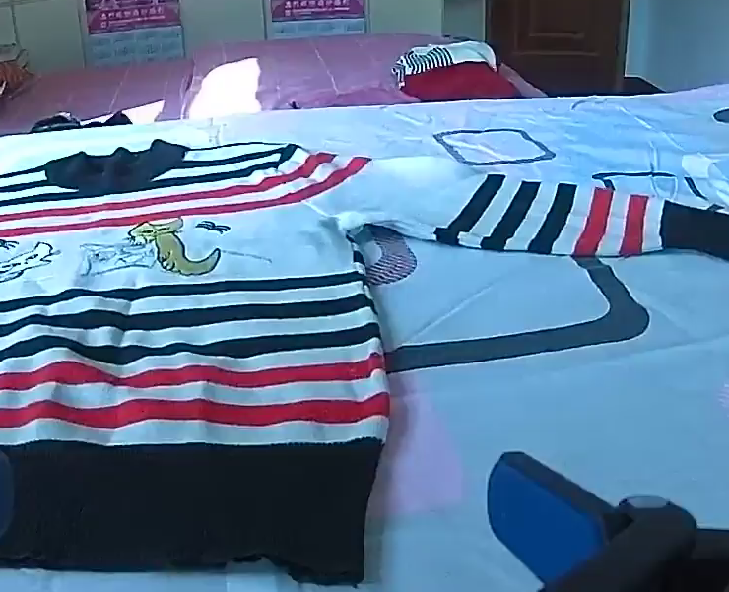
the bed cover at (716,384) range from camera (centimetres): 44.1
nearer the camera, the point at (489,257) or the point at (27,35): point at (489,257)
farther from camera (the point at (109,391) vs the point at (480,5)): point at (480,5)
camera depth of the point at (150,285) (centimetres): 53.4
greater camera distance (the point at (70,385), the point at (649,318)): point at (649,318)
